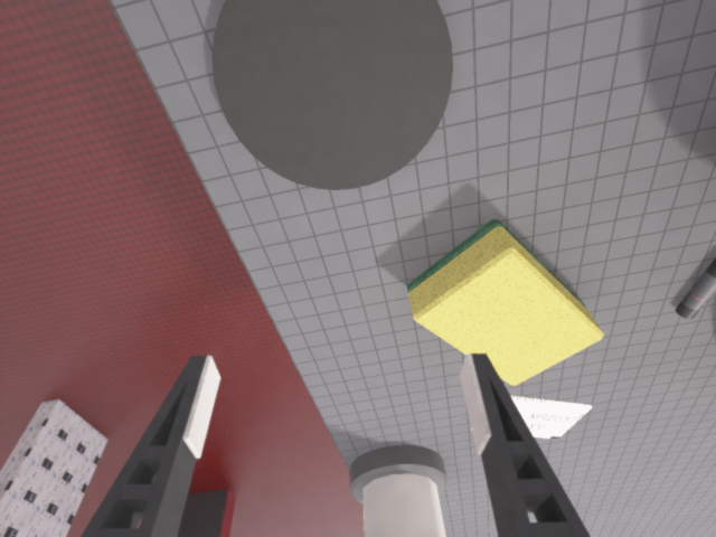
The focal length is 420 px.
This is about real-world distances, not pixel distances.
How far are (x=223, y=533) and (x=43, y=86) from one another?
2.136m

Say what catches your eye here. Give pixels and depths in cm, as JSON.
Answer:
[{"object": "battery", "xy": [698, 293], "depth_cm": 25.0}, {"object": "sponge", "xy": [501, 305], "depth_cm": 21.9}, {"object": "coaster", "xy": [332, 84], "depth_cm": 16.7}, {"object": "card", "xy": [549, 415], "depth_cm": 34.5}]

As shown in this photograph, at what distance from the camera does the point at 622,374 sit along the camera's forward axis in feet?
1.028

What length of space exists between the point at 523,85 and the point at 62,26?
1060mm

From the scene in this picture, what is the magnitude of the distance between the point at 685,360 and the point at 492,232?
21.5 centimetres

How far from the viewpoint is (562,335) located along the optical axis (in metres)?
0.237

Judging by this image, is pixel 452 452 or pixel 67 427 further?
pixel 67 427

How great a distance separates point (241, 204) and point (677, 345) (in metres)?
0.309

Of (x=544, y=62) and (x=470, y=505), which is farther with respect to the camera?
(x=470, y=505)

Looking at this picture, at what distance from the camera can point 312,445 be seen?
79.73 inches

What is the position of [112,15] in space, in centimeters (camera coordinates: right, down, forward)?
(-50.5, -52.1, 85.6)

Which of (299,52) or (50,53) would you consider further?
(50,53)

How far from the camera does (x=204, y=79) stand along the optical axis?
0.168 metres

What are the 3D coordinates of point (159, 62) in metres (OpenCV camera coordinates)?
(-0.078, -0.081, 0.163)

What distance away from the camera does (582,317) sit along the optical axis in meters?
0.229

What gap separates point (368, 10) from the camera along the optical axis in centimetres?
15.2

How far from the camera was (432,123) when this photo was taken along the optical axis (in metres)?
0.179

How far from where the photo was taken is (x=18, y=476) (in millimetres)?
1460
